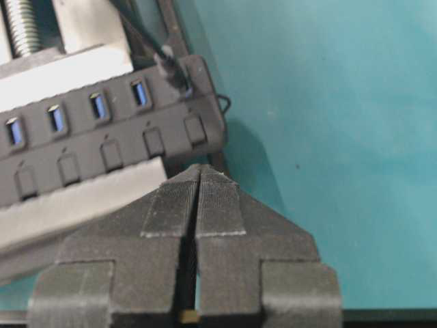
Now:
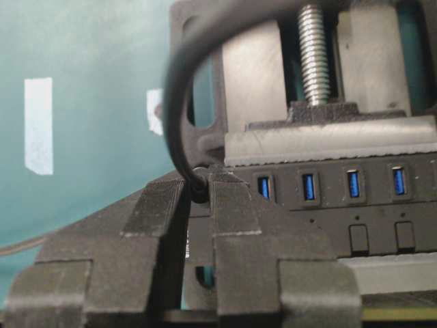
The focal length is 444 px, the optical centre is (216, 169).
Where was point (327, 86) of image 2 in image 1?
[35, 39]
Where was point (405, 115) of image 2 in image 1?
[102, 45]
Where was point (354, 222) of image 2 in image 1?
[61, 155]
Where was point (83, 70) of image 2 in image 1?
out of view
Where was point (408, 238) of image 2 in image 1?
[115, 156]
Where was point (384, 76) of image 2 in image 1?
[100, 22]
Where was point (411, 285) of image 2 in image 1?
[124, 200]
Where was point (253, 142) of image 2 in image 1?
out of view
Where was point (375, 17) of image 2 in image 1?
out of view
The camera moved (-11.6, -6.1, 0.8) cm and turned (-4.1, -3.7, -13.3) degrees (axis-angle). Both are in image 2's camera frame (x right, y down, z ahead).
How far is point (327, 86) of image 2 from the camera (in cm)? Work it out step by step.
In image 1: (35, 39)
Lens distortion: small
Corrected for the turn = (35, 39) rotated by (4.1, 3.7, 13.3) degrees = (101, -28)
Disparity in x = 101 - 327 = -226 px
Pixels from centre = 101 - 216 = -115 px
Depth = (focal length * move right - pixels from centre * move ahead) / disparity = (444 * (-11.6) - (-115) * 0.8) / (-226) = (-5150.4 - (-92)) / (-226) = -5058.4 / (-226) = 22.4 cm
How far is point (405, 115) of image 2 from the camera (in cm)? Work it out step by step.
In image 1: (102, 45)
Lens distortion: small
Corrected for the turn = (102, 45) rotated by (4.1, 3.7, 13.3) degrees = (165, -8)
Disparity in x = 165 - 405 = -240 px
Pixels from centre = 165 - 216 = -51 px
Depth = (focal length * move right - pixels from centre * move ahead) / disparity = (444 * (-11.6) - (-51) * 0.8) / (-240) = (-5150.4 - (-40.8)) / (-240) = -5109.6 / (-240) = 21.3 cm
